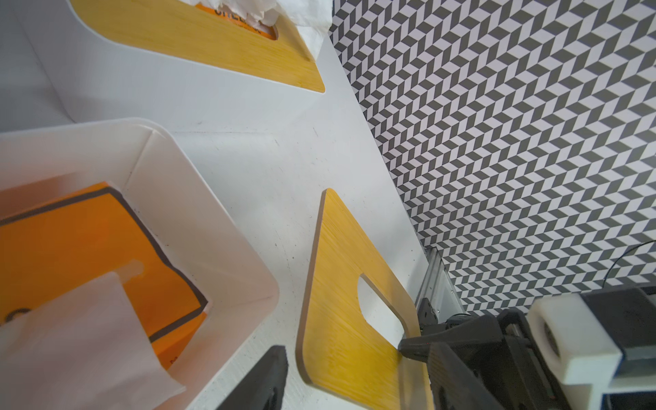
Prompt: If an object sitting exactly at the photo's centre swapped places with the orange tissue pack @ (x=88, y=242), which way would the orange tissue pack @ (x=88, y=242) move, right or left?
A: left
B: right
Response: B

Prompt: If someone blew on the orange tissue pack @ (x=88, y=242) from the side facing away from the middle of the photo, which way would it drift in the image, right or left?
A: left
B: right
Response: B

